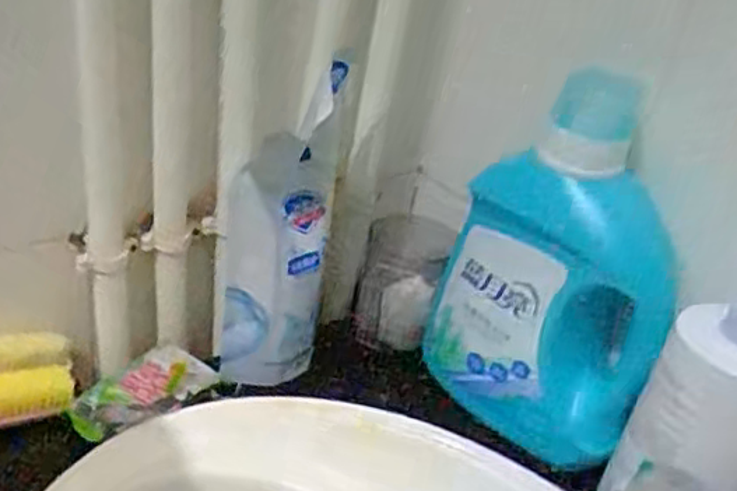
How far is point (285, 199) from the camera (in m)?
0.633
